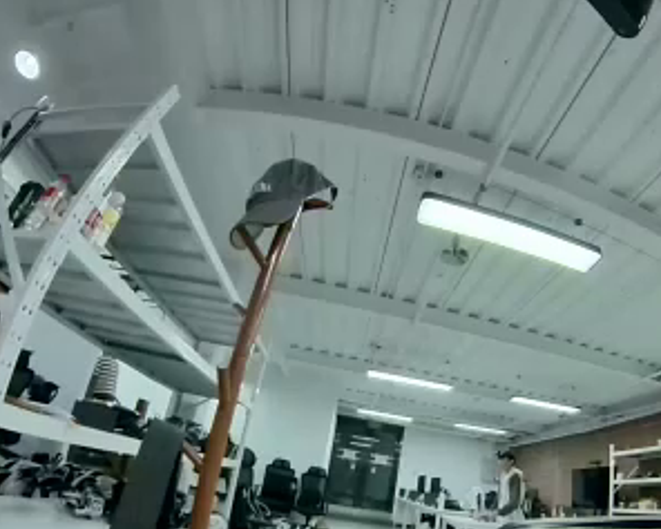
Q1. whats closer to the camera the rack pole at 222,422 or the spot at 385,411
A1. rack pole at 222,422

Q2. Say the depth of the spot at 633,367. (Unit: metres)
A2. 3.01

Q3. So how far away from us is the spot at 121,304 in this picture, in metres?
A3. 1.02

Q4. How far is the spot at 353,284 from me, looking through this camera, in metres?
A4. 3.44

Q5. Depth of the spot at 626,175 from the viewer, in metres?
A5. 1.63

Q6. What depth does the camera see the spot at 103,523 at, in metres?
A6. 1.03

